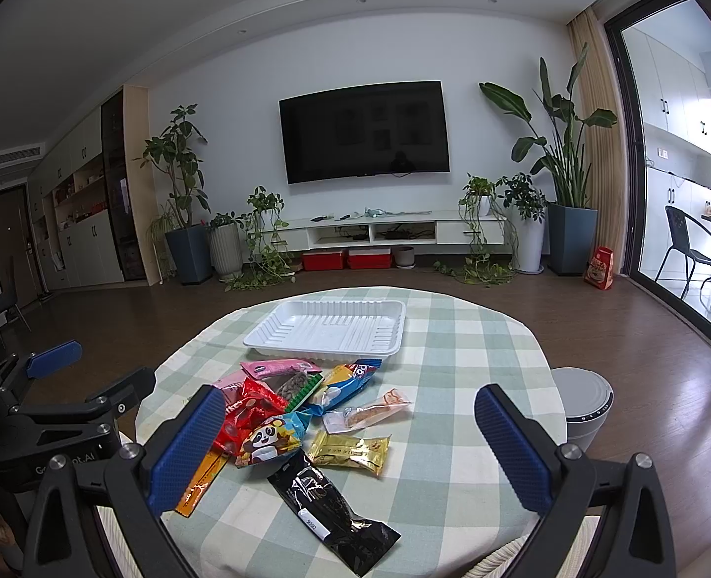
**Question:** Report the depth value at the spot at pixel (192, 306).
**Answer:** 2.12 m

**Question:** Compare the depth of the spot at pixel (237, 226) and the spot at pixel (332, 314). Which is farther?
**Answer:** The spot at pixel (237, 226)

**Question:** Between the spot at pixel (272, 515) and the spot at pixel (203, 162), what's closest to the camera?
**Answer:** The spot at pixel (272, 515)

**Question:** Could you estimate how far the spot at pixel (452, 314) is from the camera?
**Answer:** 0.61 m

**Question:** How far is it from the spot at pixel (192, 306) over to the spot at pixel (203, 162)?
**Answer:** 1.48 m

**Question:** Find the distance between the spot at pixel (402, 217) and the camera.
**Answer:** 2.21 m

